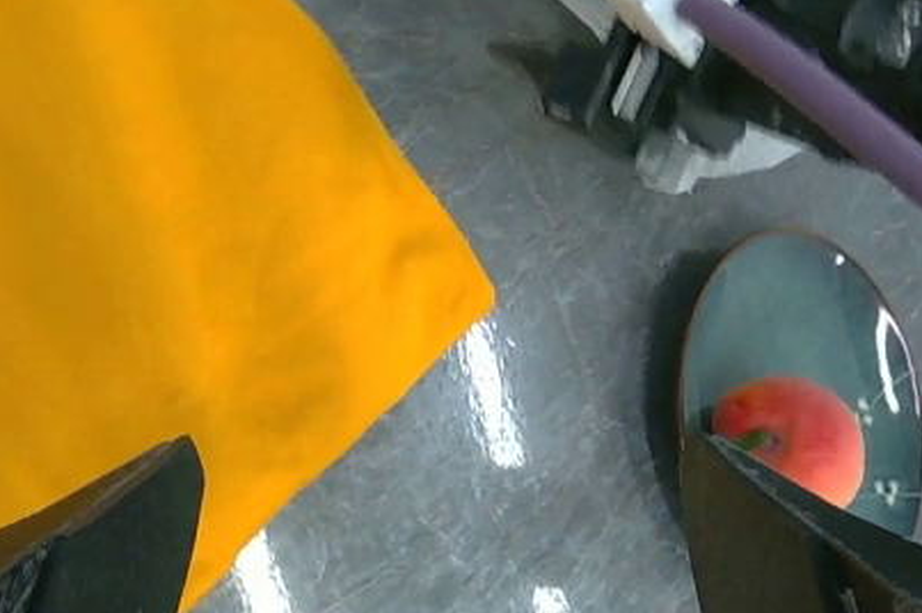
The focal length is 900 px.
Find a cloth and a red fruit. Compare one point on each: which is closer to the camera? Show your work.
Cloth: pixel (60, 204), depth ≈ 30.3 cm
Red fruit: pixel (783, 419), depth ≈ 42.6 cm
Compare the depths: 30.3 < 42.6
Answer: cloth
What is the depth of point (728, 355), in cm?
47.4
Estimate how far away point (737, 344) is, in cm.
48.1
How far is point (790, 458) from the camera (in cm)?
41.6
